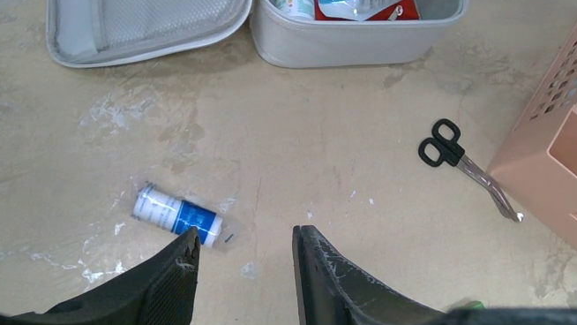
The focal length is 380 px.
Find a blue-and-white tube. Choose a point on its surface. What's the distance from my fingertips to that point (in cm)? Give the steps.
Where the fingertips would meet: pixel (253, 234), depth ≈ 14.8 cm
Blue-and-white tube: pixel (173, 214), depth ≈ 34.9 cm
Ahead = object depth - fingertip depth = 34.9 - 14.8 = 20.1 cm
Right of the fingertips ≈ -8.5 cm
Down from the fingertips ≈ 1.6 cm
Total distance = √(ahead² + right² + down²) = √(20.1² + (-8.5)² + 1.6²) = 21.9 cm
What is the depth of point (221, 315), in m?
0.363
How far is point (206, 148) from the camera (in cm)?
40.1
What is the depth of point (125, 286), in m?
0.087
